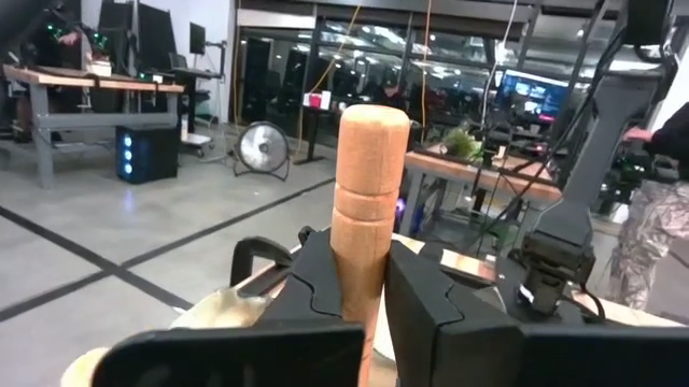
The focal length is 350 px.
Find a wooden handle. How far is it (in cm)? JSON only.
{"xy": [374, 125], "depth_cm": 7.8}
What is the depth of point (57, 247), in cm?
190.9
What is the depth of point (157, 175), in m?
3.143
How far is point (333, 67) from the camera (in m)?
4.701
